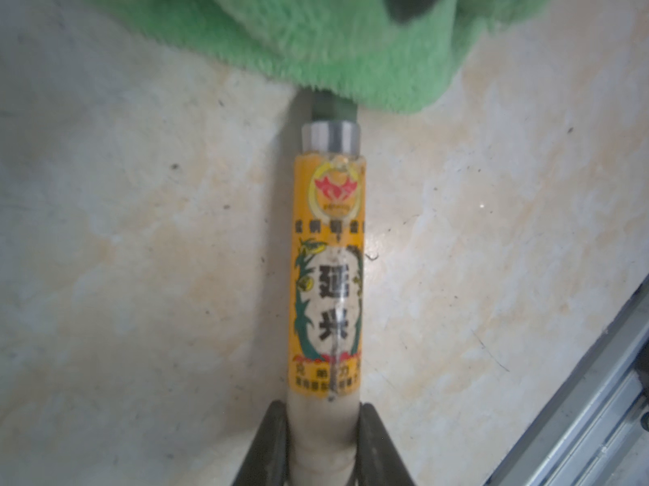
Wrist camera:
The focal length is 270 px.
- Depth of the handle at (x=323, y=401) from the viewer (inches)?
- Roughly 2.8 inches from the viewpoint.
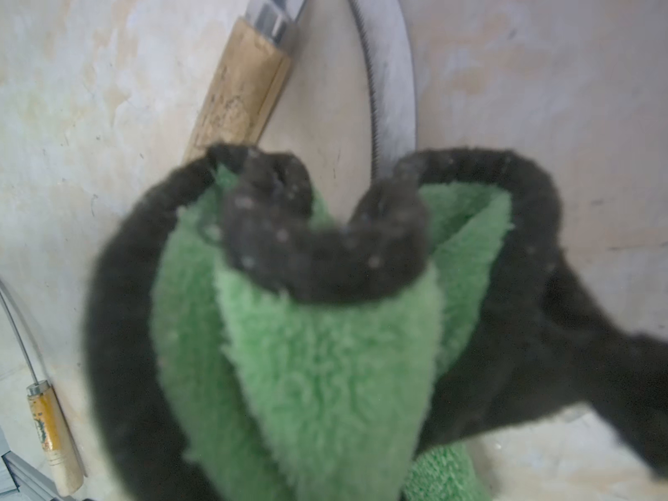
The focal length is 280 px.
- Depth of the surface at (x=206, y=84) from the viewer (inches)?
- Roughly 4.9 inches from the viewpoint.
